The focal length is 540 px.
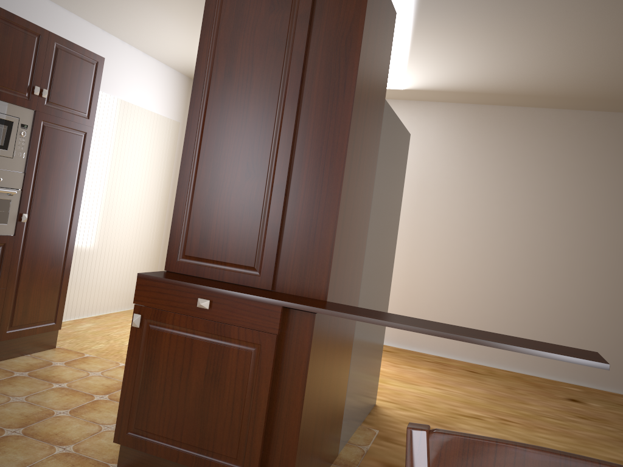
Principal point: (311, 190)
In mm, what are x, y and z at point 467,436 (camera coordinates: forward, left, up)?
(454, -132, -208)

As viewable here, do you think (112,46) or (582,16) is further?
(112,46)

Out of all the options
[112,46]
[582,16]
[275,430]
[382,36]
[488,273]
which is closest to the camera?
[275,430]

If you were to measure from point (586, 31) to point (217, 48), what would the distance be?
2258 millimetres

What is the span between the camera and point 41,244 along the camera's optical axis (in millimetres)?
3412

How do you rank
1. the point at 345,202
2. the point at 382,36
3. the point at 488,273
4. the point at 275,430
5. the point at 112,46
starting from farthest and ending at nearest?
1. the point at 488,273
2. the point at 112,46
3. the point at 382,36
4. the point at 345,202
5. the point at 275,430

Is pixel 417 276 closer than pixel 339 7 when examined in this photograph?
No

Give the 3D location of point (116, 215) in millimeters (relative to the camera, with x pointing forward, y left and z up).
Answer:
(4938, 1790, -230)

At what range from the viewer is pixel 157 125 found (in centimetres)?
538

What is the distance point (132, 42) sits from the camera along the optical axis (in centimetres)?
478

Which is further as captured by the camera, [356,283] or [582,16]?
[582,16]

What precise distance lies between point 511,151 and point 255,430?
4.00 m

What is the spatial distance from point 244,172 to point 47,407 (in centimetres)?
161

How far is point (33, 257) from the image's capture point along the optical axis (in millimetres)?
3364

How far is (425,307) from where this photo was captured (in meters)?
5.22

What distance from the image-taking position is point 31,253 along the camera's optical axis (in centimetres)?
335

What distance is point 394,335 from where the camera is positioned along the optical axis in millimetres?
5284

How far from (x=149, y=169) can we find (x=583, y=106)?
13.5 feet

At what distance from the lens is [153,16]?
13.1 ft

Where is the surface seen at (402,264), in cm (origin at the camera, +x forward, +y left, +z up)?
(533, -90, -74)

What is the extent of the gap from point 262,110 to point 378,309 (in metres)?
1.50

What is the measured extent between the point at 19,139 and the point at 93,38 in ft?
5.17

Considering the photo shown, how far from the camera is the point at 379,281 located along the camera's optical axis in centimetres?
308
